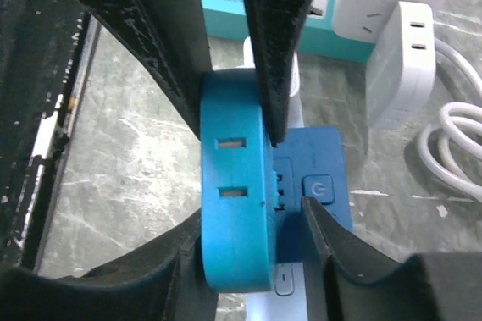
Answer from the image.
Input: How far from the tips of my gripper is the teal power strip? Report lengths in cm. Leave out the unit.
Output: 16.2
